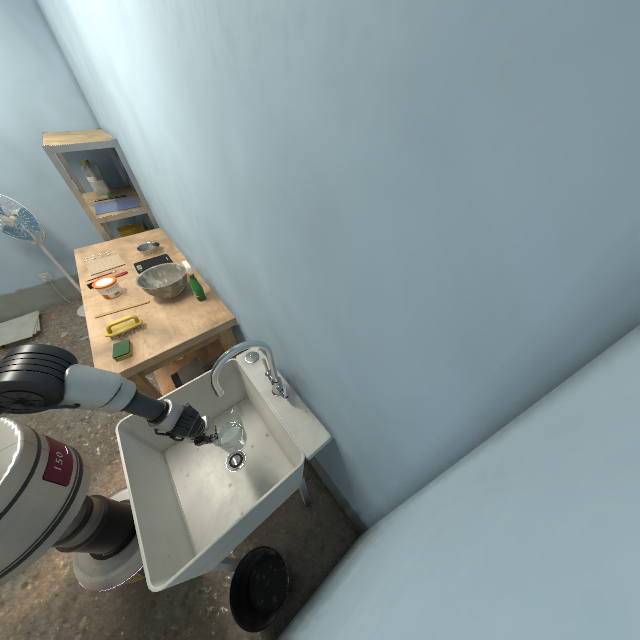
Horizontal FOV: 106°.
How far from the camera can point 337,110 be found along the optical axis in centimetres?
26.5

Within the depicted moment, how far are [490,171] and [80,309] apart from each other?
3689 millimetres

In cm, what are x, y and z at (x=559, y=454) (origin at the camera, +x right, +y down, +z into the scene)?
(13.1, 7.4, 13.0)

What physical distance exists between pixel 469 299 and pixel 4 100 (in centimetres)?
348.1

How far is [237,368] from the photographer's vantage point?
1.138 m

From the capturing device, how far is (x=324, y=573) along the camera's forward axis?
47.29 inches

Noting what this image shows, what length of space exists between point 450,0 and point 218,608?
6.333 feet

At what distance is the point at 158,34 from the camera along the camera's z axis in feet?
1.678

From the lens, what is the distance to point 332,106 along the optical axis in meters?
0.268

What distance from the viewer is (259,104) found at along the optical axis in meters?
0.361

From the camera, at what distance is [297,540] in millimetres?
1287

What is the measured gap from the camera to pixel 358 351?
462 millimetres

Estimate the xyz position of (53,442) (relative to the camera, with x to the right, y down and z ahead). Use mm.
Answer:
(-778, 357, 695)

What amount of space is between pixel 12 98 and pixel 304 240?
10.472 feet

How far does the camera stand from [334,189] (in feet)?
1.055

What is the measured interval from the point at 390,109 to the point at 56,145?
2.438 metres

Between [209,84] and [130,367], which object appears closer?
[209,84]

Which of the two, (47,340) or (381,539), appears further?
(47,340)

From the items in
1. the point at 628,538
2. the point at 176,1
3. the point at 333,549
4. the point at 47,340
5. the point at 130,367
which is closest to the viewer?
the point at 628,538

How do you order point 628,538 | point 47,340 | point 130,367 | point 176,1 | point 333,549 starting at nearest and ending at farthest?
point 628,538
point 176,1
point 130,367
point 333,549
point 47,340

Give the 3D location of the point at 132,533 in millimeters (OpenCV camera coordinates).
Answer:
(-794, 905, 1009)

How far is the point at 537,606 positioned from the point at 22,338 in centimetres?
363.3

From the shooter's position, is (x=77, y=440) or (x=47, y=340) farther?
(x=47, y=340)
